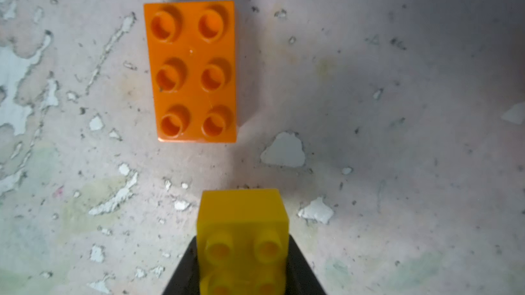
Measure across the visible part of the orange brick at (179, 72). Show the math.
Physical size ≈ 3.2 cm
Edges: (150, 73), (234, 71)
Size in the image = √((234 - 150)² + (73 - 71)²) = 84 px
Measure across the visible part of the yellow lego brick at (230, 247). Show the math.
Physical size ≈ 3.2 cm
Edges: (197, 247), (288, 247)
Size in the image = 288 - 197 = 91 px
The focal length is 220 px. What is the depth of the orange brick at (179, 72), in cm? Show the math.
Distance from the camera = focal length · physical size / size in the image = 220 · 3.2 / 84 = 8.4 cm
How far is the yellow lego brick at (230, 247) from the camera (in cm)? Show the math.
Distance from the camera = focal length · physical size / size in the image = 220 · 3.2 / 91 = 7.7 cm
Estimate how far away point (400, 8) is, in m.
0.088
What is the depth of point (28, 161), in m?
0.120
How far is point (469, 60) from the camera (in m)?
0.090
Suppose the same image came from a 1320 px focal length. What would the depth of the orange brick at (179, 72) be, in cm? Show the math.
Distance from the camera = focal length · physical size / size in the image = 1320 · 3.2 / 84 = 50.3 cm
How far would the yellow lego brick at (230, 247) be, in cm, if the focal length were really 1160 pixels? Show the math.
Distance from the camera = focal length · physical size / size in the image = 1160 · 3.2 / 91 = 40.8 cm
